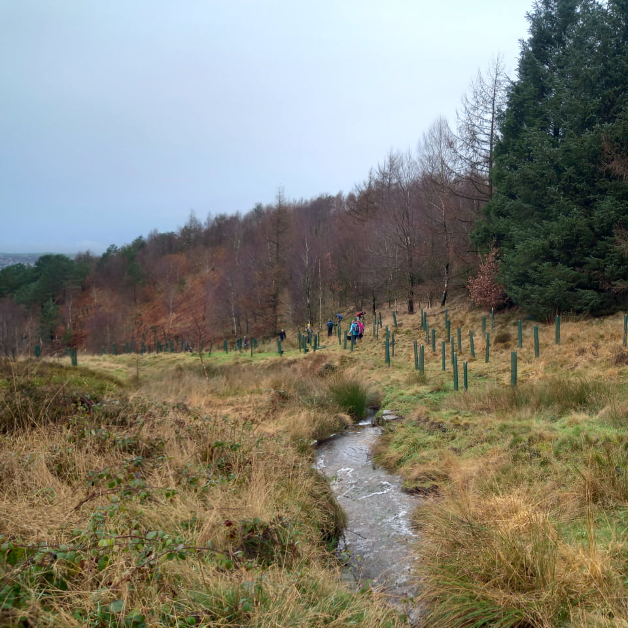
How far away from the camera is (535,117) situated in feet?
68.5

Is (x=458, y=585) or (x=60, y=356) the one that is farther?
(x=60, y=356)

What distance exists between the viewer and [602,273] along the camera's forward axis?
16750 millimetres

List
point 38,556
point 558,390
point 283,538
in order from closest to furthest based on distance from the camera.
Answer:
1. point 38,556
2. point 283,538
3. point 558,390

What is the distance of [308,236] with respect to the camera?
39438 millimetres

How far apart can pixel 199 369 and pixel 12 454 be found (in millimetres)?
14108

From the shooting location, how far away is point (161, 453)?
6.29 meters

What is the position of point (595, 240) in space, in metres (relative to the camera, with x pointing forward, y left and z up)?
(16.98, -9.35, 2.44)

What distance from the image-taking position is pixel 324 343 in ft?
87.0

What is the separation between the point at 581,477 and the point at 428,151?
1075 inches

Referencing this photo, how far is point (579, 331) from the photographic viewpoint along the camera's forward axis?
15.4 meters

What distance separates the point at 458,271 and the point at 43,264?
5772 cm

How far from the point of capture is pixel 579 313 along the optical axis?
57.4 feet

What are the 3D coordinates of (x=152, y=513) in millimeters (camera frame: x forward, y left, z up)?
(4465, 1414, -1745)

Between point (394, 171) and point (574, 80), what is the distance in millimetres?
19912

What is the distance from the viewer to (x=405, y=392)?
41.1ft

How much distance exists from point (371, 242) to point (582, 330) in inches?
690

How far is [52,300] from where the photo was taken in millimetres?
57062

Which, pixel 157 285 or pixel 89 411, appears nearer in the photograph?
pixel 89 411

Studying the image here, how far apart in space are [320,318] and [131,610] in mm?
31146

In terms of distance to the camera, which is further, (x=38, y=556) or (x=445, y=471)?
(x=445, y=471)

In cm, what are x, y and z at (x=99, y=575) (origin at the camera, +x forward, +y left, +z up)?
(341, 143, -174)

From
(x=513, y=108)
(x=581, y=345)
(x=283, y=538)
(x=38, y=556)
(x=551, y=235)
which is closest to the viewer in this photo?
(x=38, y=556)
